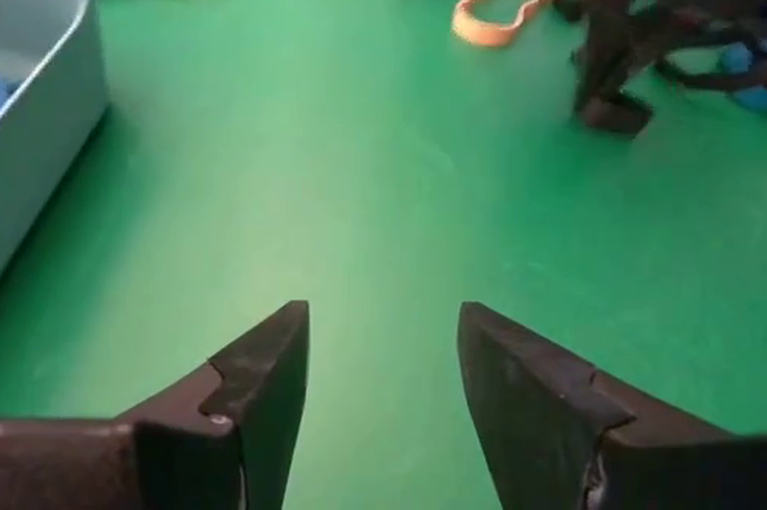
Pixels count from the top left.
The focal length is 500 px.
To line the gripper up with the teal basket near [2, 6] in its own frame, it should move 210 mm left and 84 mm up.
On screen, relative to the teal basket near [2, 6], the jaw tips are lower.
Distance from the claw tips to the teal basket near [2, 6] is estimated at 324 mm.
